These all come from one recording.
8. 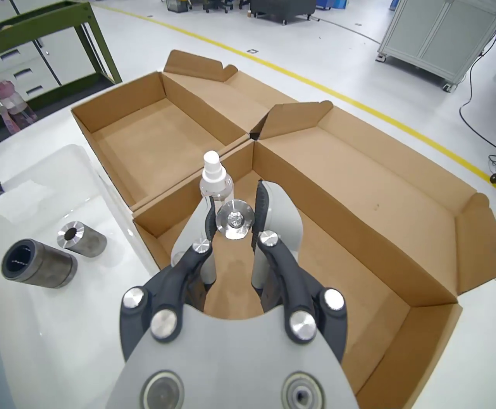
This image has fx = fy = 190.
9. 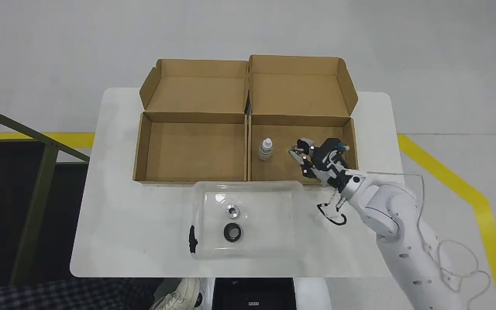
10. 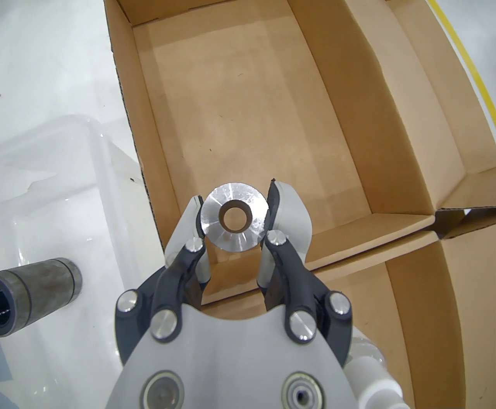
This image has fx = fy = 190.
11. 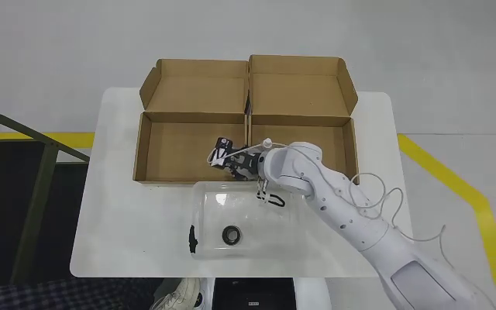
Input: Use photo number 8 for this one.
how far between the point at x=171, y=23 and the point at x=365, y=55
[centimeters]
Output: about 295.5 centimeters
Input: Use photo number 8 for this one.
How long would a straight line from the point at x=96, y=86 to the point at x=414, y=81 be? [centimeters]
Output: about 300.5 centimeters
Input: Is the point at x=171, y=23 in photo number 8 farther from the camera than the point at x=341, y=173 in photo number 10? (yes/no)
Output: yes
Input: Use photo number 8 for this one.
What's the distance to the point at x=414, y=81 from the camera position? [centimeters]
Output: about 190.4 centimeters
